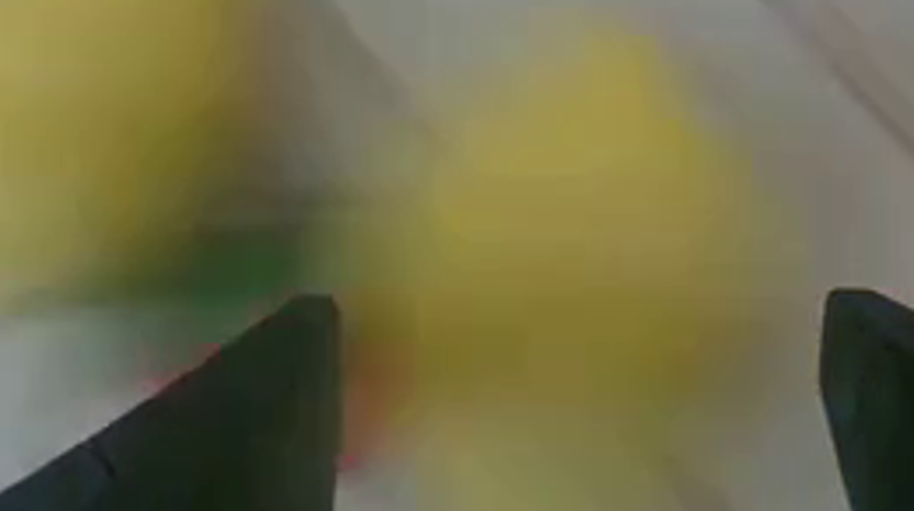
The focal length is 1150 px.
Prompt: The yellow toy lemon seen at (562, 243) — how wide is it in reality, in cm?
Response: Around 5.8 cm.

